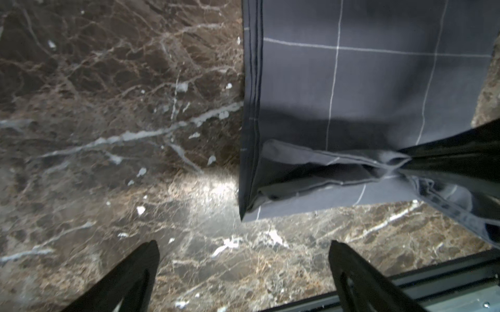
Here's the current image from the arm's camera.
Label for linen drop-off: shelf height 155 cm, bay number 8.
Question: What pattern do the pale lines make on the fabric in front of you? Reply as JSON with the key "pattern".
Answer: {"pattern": "grid"}

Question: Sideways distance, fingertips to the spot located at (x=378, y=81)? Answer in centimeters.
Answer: 10.9 centimeters right.

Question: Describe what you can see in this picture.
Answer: A dark grey cloth with pale lines lies partly folded on a brown marbled surface, with dark gripper fingers at the bottom edge.

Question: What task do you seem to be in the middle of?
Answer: Handling or folding a cloth

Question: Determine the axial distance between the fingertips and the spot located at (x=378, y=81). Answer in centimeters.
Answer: Approx. 9.2 centimeters.

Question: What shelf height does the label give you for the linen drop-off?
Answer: 155 cm

